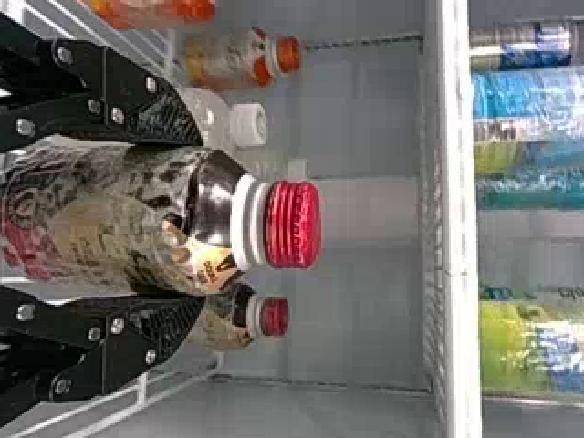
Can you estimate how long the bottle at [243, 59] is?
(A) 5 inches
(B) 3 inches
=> (A) 5 inches
